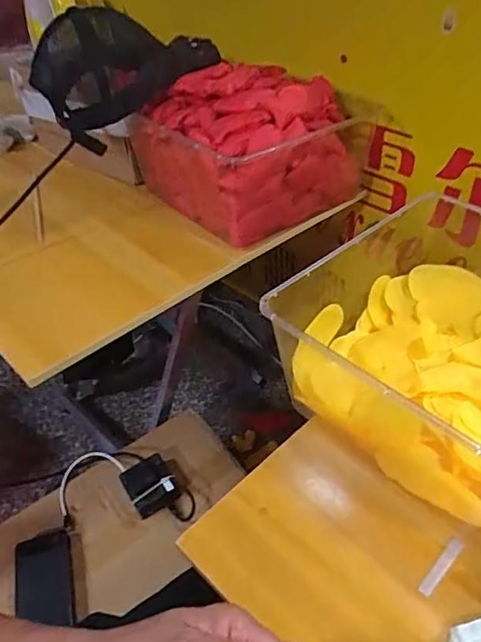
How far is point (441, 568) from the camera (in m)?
0.435
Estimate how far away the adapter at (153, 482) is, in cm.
82.9
